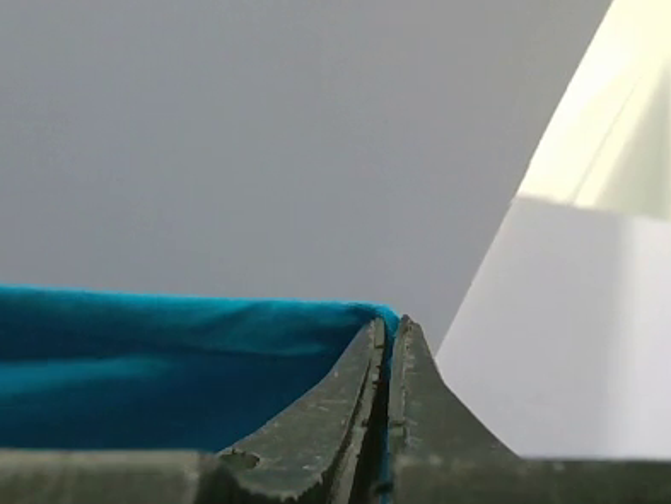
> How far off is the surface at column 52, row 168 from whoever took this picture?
About 81.9 centimeters.
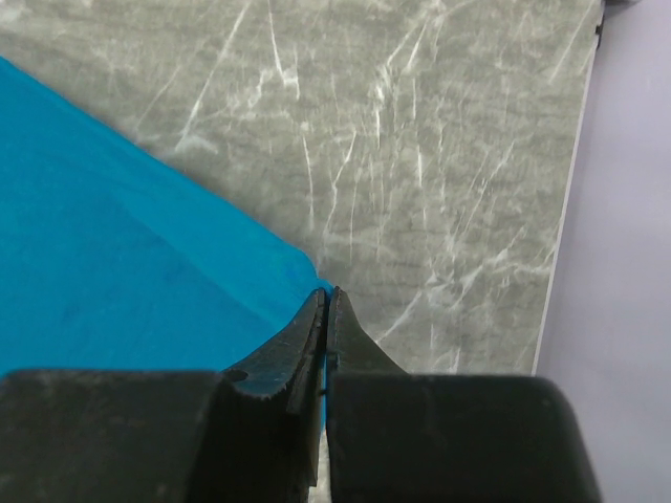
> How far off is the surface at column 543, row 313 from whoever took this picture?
About 28.5 centimeters.
